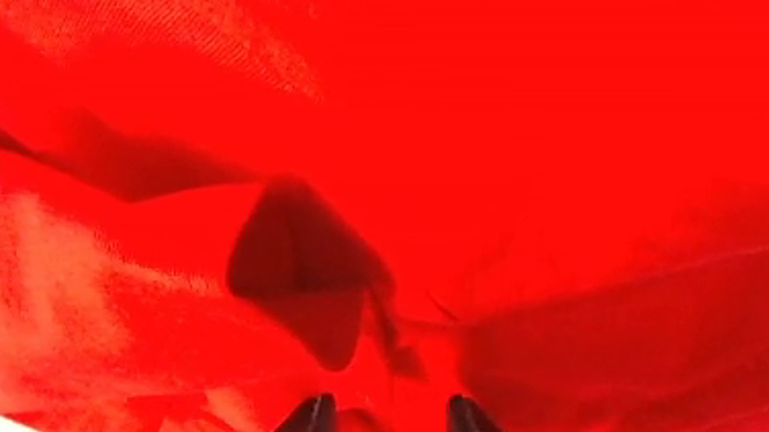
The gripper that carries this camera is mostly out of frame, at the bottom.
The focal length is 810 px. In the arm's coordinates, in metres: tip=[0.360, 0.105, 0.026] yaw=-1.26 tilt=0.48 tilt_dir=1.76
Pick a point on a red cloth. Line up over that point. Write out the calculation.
Red cloth: pixel (618, 130)
Where the gripper would land: (422, 362)
Error right in the picture ≈ 0.027 m
Error up in the picture ≈ 0.064 m
Picture right, in the arm's axes = (cos(yaw), sin(yaw)) = (cos(-1.26), sin(-1.26)) = (0.306, -0.952)
Picture up, in the arm's axes = (-sin(yaw), cos(yaw)) = (0.952, 0.306)
Move = error right · picture right + error up · picture up = 0.027 · (0.306, -0.952) + 0.064 · (0.952, 0.306) = (0.069, -0.006) m
New position = tip + move = (0.360, 0.105) + (0.069, -0.006) = (0.429, 0.099) m
Distance to move = √(0.069² + (-0.006)²) = 0.069 m
Lined up before the move (within 0.02 m)? 0.069 ≥ 0.02, so no
